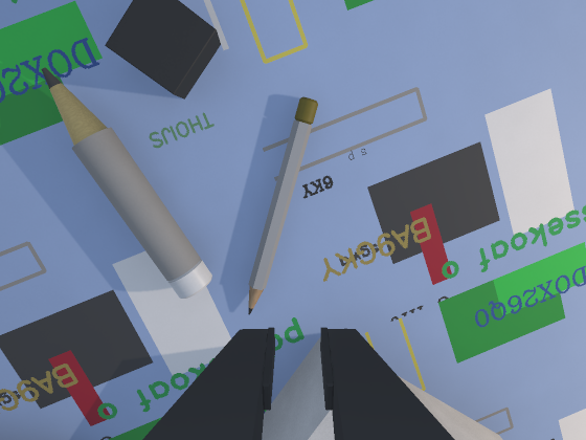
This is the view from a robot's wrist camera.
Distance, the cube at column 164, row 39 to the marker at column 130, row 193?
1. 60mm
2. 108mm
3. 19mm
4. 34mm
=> 1.
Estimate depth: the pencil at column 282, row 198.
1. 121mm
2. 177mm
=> 2.
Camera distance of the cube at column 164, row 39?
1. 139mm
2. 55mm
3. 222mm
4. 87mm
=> 1.
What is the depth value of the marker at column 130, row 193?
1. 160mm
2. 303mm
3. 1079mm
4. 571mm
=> 1.
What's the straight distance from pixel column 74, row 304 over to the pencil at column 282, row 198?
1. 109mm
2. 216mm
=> 1.
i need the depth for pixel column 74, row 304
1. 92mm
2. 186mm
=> 2.
